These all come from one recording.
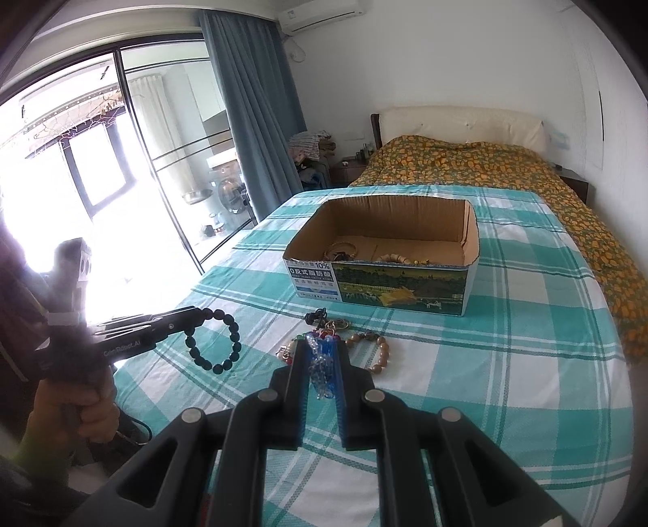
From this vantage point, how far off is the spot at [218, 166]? 2.53 m
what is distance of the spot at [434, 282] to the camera 0.29 m
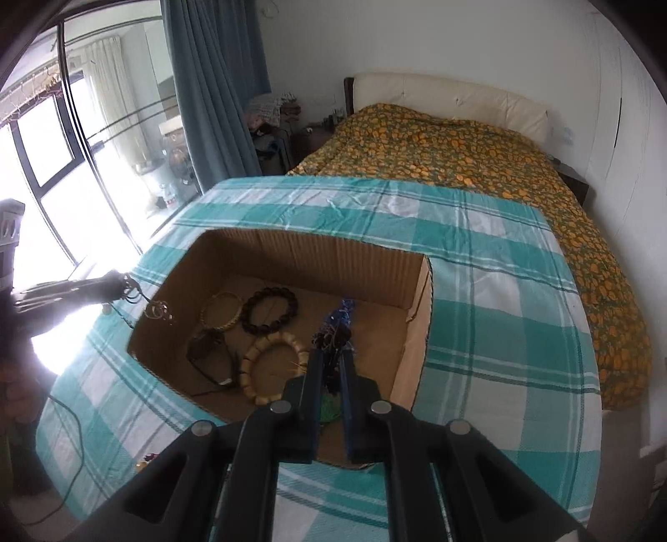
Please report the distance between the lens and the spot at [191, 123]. 1.26 m
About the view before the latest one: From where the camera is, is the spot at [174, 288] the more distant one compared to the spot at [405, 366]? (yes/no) Yes
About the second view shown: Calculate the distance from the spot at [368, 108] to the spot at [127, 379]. 2.12 m
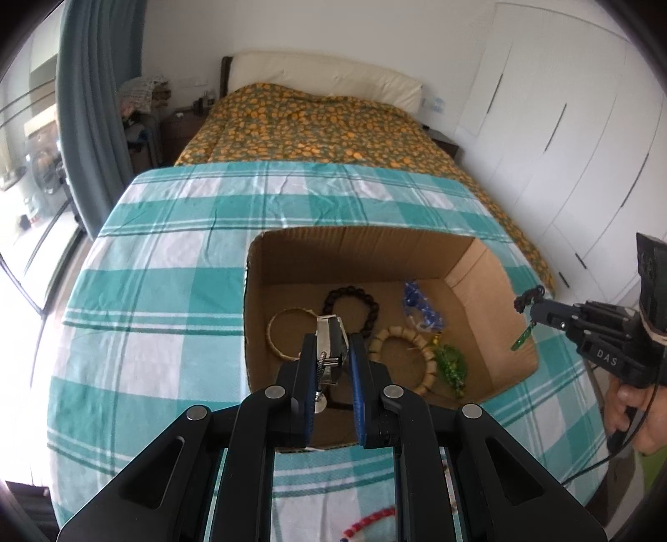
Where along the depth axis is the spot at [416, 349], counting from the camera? 0.29 m
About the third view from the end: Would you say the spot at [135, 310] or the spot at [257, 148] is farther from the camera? The spot at [135, 310]
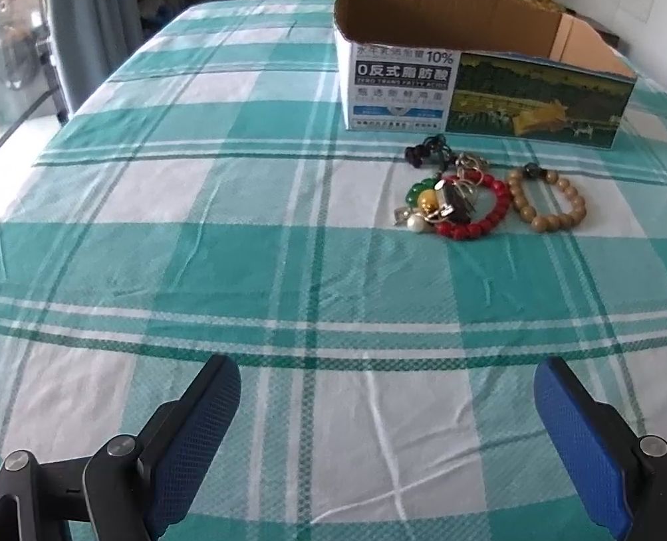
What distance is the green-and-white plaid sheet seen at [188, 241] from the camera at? 0.25 m
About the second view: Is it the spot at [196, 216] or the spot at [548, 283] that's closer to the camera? The spot at [548, 283]
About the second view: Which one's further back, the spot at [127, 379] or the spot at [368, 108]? The spot at [368, 108]
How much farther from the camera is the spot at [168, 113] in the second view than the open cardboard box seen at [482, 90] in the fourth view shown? 1.50 m
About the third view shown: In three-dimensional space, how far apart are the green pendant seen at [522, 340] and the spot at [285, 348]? 0.24 m
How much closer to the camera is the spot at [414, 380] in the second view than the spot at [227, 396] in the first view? 0.13 m
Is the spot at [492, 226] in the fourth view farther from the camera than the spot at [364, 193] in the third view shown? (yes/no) No
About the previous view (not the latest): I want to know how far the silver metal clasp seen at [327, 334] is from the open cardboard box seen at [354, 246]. 0.18 m
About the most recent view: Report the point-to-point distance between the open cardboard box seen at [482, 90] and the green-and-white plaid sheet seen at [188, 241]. 0.26 m
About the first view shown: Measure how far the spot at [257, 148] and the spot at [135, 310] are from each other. 2.09 m
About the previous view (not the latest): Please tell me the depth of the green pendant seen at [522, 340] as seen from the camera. 0.19 m
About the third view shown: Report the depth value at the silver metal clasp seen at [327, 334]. 0.12 m
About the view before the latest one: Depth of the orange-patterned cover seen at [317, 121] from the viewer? 1.57 m
